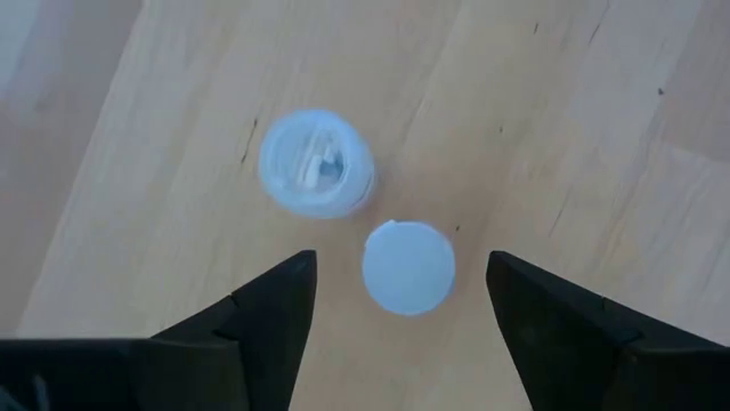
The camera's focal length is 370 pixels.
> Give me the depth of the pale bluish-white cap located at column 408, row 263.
About 10.5 cm.
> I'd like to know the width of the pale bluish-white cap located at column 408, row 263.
Around 2.6 cm across.
